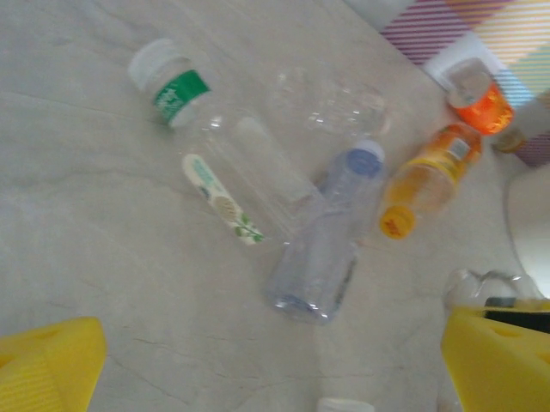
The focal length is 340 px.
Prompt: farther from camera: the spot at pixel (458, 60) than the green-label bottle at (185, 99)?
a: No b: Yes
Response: b: Yes

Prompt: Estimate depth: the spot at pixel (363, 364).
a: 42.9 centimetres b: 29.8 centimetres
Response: b: 29.8 centimetres

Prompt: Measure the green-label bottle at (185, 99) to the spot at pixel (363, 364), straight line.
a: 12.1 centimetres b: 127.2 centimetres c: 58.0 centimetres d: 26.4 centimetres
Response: d: 26.4 centimetres

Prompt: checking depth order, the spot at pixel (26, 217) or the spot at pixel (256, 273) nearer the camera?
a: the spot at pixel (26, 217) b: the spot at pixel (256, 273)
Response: a: the spot at pixel (26, 217)

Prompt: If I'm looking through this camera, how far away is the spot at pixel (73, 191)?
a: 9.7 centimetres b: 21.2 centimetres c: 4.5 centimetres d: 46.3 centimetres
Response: b: 21.2 centimetres

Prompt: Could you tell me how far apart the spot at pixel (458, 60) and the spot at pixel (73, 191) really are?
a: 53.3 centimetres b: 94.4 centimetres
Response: a: 53.3 centimetres

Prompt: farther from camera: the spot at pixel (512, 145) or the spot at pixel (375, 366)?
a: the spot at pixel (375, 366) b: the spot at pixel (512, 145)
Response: b: the spot at pixel (512, 145)

